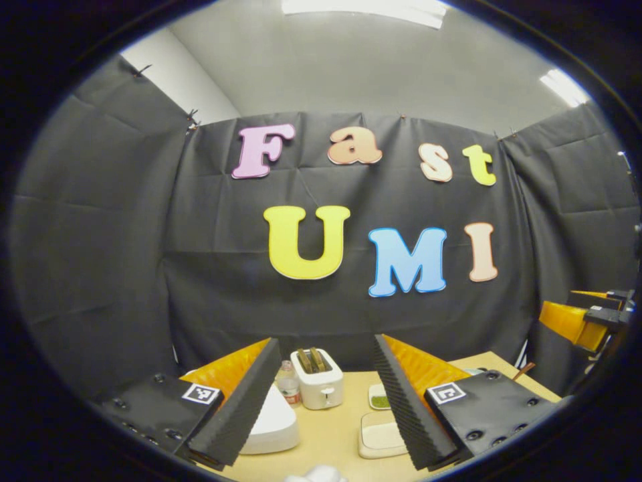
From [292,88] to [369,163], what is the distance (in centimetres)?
170.4

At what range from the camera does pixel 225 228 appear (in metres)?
0.69

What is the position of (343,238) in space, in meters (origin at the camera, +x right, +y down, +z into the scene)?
(0.071, -0.009, 0.677)

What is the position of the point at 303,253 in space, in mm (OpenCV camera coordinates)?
(-55, 45, 683)

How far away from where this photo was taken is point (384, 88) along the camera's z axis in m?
1.38

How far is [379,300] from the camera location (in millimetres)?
658

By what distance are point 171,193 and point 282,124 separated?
1.825 feet

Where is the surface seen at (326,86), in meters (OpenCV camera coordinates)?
(0.041, -1.647, 1.495)

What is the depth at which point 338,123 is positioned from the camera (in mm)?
720

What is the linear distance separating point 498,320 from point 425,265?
1.647 feet

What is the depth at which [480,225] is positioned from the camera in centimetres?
65.3

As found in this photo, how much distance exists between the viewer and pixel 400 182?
682 mm

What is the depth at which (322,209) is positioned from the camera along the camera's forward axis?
0.68 m

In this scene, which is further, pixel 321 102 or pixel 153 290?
pixel 321 102

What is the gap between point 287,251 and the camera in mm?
675

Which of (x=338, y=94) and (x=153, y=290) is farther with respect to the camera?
(x=338, y=94)

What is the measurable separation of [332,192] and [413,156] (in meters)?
0.35

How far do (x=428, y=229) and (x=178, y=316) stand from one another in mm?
1014

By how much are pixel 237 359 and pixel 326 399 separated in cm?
59.2

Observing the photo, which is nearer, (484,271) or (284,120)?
(484,271)

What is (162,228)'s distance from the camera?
68.5 centimetres
